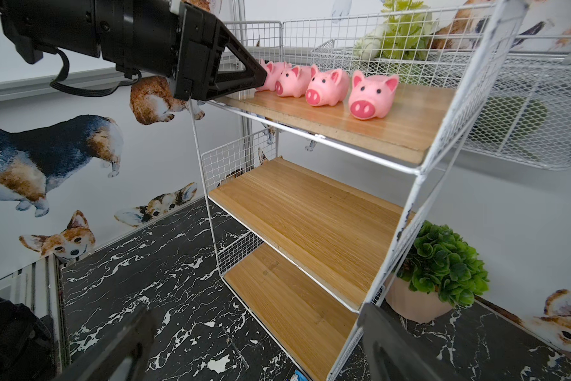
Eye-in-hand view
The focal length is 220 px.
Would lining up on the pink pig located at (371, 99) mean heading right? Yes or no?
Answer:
Yes
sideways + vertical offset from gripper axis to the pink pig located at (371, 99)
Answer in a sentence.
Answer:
To center the pink pig located at (371, 99) on the tool axis, the gripper moves 85 millimetres right and 74 millimetres up.
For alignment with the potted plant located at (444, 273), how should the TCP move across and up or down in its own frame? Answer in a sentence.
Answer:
The sideways and vertical offset from the gripper's axis to the potted plant located at (444, 273) is 292 millimetres right and 170 millimetres down.
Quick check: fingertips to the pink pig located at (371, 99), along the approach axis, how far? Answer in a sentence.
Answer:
To be level with the pink pig located at (371, 99), the gripper must still advance 115 millimetres.
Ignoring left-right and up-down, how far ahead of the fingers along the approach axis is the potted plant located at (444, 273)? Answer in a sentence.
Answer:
Ignoring sideways offset, the potted plant located at (444, 273) is ahead of the fingertips along the gripper's axis by 192 millimetres.
